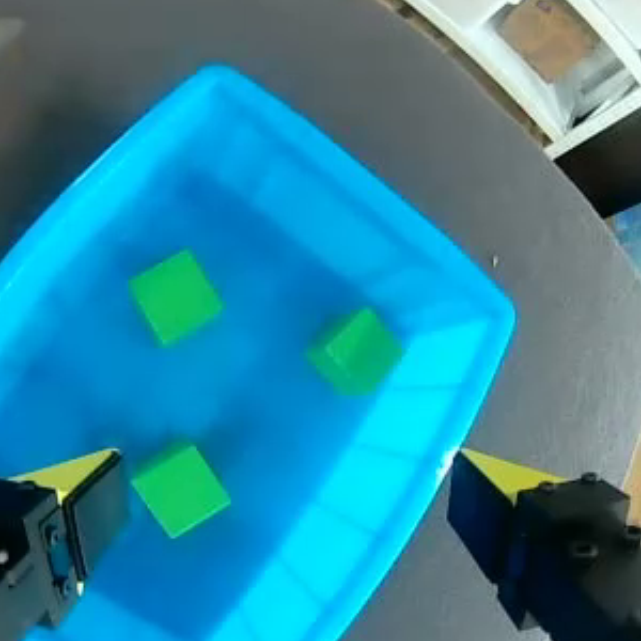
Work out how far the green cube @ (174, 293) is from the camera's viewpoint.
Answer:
173 mm
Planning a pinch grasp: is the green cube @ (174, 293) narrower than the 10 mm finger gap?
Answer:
no
